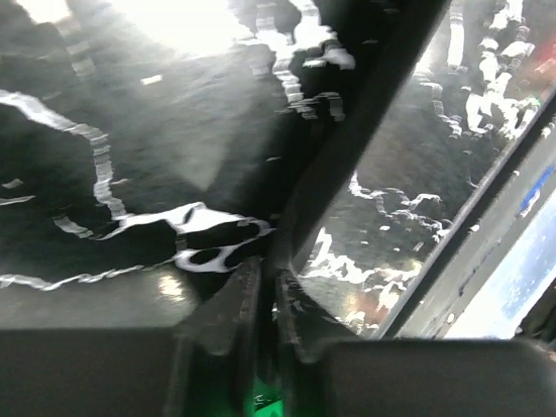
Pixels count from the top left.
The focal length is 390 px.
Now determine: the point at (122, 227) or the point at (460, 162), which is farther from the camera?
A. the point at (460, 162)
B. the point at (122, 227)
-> A. the point at (460, 162)
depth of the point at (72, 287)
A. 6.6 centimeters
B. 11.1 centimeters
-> B. 11.1 centimeters
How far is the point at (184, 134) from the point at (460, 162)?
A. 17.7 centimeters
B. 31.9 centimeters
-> A. 17.7 centimeters
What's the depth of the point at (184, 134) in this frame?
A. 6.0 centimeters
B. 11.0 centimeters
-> B. 11.0 centimeters
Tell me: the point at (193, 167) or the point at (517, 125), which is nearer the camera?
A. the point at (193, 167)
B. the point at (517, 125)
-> A. the point at (193, 167)
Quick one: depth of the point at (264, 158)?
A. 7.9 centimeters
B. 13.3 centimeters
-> B. 13.3 centimeters
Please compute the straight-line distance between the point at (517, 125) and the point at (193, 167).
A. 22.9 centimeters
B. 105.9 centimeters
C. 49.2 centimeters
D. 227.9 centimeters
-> A. 22.9 centimeters
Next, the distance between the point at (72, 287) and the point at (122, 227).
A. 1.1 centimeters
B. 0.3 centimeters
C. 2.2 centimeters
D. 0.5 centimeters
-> C. 2.2 centimeters
